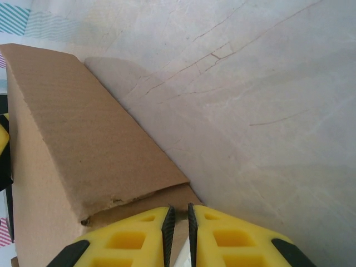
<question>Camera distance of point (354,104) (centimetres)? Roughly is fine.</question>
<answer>6</answer>
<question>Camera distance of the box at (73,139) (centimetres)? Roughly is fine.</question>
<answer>10</answer>
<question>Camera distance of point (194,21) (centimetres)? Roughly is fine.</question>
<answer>9</answer>
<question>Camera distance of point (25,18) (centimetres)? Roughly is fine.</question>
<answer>34</answer>
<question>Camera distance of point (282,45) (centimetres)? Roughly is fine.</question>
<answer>7</answer>
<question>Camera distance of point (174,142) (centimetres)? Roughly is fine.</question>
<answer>11</answer>
